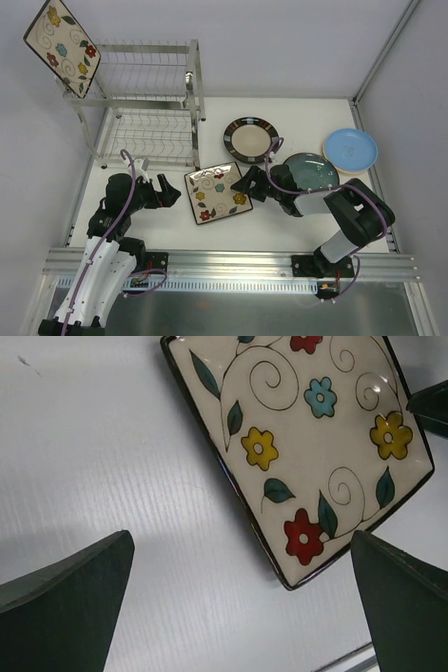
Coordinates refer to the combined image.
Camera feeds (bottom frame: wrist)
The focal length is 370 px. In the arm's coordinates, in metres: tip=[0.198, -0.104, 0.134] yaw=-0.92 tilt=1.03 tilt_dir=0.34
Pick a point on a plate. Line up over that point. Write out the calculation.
Plate: pixel (304, 423)
Where the gripper would land: (161, 531)
Offset right in the image: about 0.119 m
Offset up in the image: about 0.089 m
Image right, in the arm's axes = (cos(yaw), sin(yaw)) = (cos(-0.92), sin(-0.92)) = (0.606, -0.796)
Image up, in the arm's axes = (-sin(yaw), cos(yaw)) = (0.796, 0.606)
Move = offset right * image right + offset up * image up = 0.119 * (0.606, -0.796) + 0.089 * (0.796, 0.606) = (0.143, -0.041) m
New position = tip + move = (0.198, -0.104) + (0.143, -0.041) = (0.341, -0.145) m
Length of the move = sqrt(0.143^2 + (-0.041)^2) = 0.149 m
Lined up before moving (within 0.02 m)? 0.149 >= 0.02, so no
